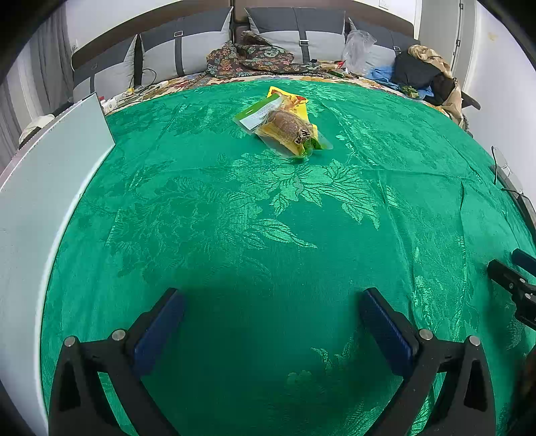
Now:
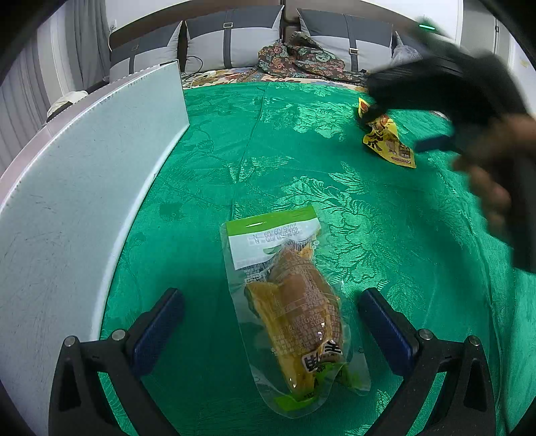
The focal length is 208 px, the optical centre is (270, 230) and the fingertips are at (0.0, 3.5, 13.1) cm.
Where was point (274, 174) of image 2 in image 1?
[155, 179]
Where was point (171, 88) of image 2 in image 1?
[90, 120]
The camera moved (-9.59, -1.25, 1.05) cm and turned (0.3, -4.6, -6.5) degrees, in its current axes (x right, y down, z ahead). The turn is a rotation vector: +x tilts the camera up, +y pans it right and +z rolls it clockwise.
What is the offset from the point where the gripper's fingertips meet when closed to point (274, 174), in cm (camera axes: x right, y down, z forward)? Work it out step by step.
Match in image 1: (155, 179)
Lens distortion: too large to triangulate
Depth ≈ 17.6 cm
Right of the camera ≈ 0.4 cm
Down from the camera ≈ -4.9 cm
From the fingertips = (right, down, depth) − fingertips = (0.4, -4.9, 17.6) − (0.0, 3.5, 13.1) = (0.4, -8.4, 4.5) cm
Between the fingers? no
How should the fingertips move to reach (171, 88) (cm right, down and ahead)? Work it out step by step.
Match in image 1: (90, 120)
Lens distortion: too large to triangulate
Depth ≈ 17.3 cm
Right of the camera ≈ -11.2 cm
Down from the camera ≈ -16.1 cm
From the fingertips = (right, down, depth) − fingertips = (-11.2, -16.1, 17.3) − (0.0, 3.5, 13.1) = (-11.2, -19.6, 4.2) cm
Between the fingers? no
